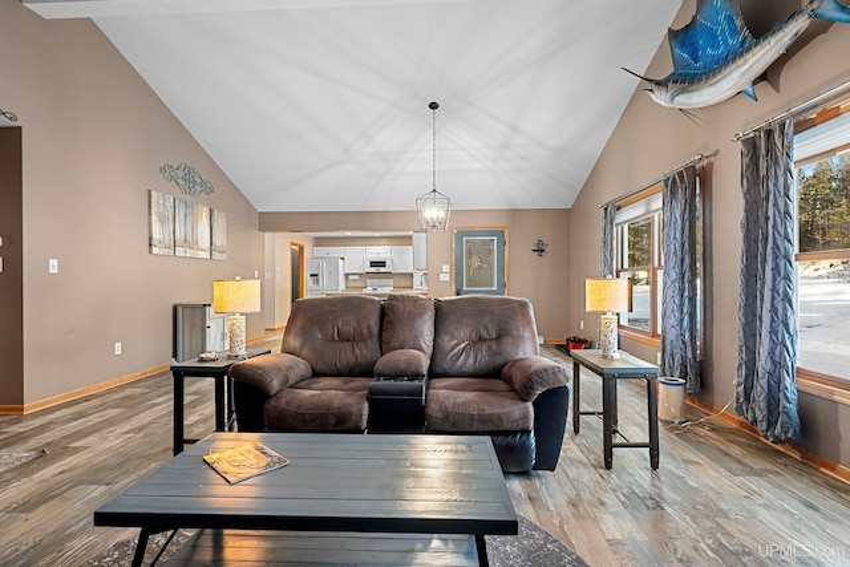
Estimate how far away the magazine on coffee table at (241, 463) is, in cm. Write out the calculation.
Opposite edges: (210, 467), (287, 459)
Actual span ≈ 27.0 cm
Apparent span = √((287 − 210)² + (467 − 459)²) = 77 px
Focal length ≈ 440 px
Distance from the camera = focal length × actual span / apparent span = 440 × 27.0 / 77 = 154.3 cm
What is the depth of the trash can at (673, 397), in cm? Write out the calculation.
Opposite edges: (671, 377), (671, 422)
Actual span ≈ 33.7 cm
Apparent span = 422 − 377 = 45 px
Distance from the camera = focal length × actual span / apparent span = 440 × 33.7 / 45 = 329.5 cm
